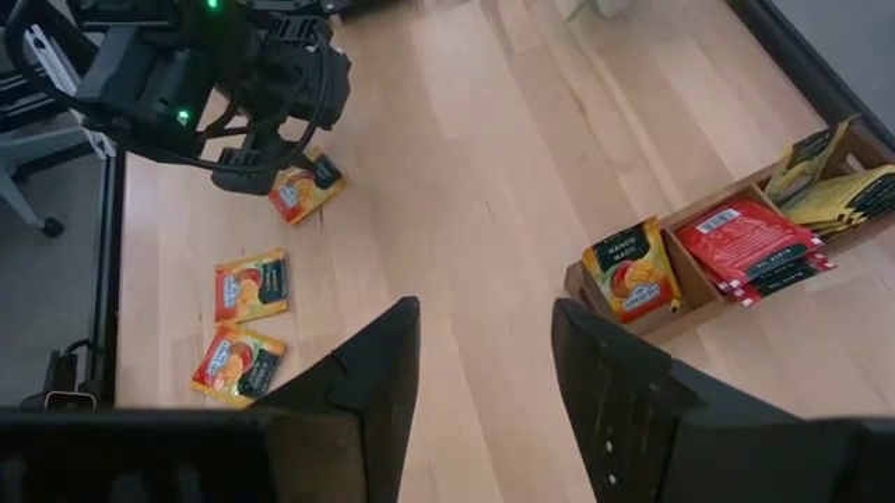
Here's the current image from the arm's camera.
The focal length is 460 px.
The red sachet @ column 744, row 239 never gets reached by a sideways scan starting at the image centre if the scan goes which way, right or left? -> Left.
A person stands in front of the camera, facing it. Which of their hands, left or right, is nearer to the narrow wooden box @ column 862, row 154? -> Left.
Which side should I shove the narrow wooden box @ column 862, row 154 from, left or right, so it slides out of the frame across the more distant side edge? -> Right.
